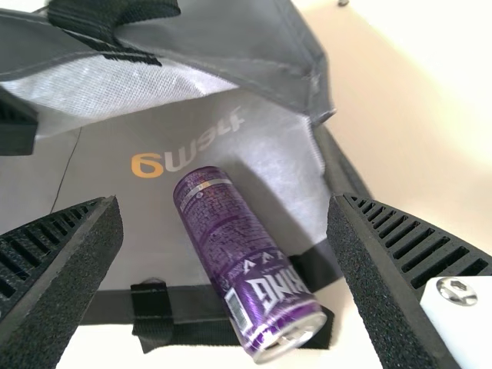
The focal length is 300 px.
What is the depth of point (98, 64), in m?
0.14
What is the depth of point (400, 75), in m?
0.32
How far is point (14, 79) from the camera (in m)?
0.14
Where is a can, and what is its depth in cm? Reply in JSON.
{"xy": [242, 262], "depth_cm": 22.3}
